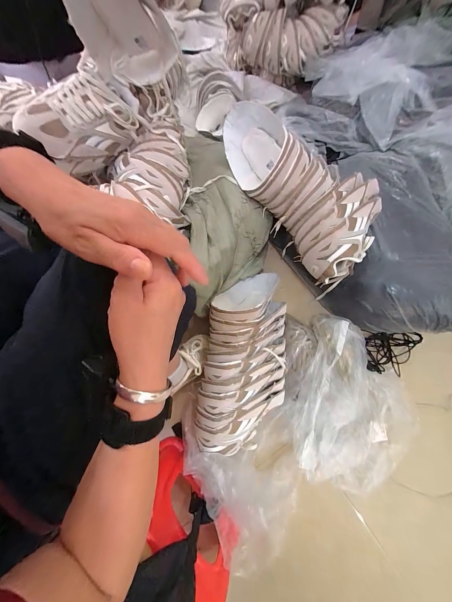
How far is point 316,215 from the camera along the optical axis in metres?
0.509

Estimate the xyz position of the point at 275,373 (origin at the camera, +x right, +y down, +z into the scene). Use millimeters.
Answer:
(131, 190, 579)

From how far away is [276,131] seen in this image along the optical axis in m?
0.512

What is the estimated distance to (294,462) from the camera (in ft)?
1.706

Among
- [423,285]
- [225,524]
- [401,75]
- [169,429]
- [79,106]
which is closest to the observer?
[79,106]

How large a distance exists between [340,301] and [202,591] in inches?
26.02

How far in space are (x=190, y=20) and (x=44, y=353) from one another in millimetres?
1449

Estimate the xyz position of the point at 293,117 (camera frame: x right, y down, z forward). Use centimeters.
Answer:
(22.3, -60.2, 72.4)

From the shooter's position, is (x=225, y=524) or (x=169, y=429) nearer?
(x=225, y=524)

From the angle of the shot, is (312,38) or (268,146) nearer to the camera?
(268,146)

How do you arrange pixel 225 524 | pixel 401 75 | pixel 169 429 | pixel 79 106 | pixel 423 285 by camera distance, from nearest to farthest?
pixel 79 106, pixel 225 524, pixel 423 285, pixel 169 429, pixel 401 75

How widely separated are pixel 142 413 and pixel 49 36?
3.780 feet

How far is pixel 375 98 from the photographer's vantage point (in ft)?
2.472

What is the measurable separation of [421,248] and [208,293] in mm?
554

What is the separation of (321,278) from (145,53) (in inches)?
22.89

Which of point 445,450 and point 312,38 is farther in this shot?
point 312,38

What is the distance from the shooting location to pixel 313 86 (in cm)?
82.2

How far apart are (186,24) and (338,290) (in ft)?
4.348

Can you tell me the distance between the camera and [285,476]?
50.4cm

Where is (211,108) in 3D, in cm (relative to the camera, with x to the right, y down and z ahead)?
(-5.1, -68.8, 78.6)

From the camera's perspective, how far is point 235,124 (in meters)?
0.566

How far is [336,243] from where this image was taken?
480mm

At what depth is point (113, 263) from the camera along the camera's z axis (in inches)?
6.72
